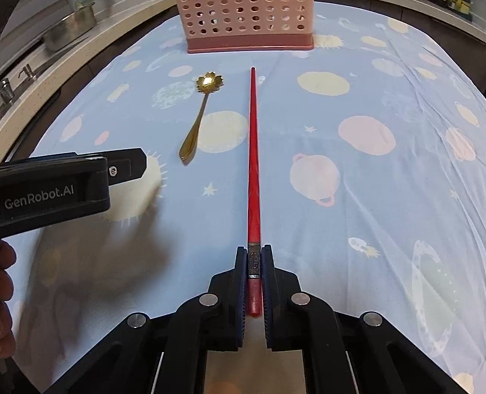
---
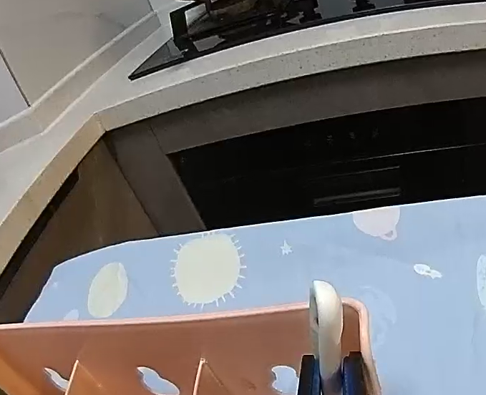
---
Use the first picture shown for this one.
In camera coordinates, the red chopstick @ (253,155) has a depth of 160 millimeters.
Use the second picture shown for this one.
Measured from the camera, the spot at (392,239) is 301 millimeters away.
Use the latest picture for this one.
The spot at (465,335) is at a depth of 238 millimeters.
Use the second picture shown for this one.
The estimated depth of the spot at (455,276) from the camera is 272 millimeters.
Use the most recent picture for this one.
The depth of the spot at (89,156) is 699 millimeters.
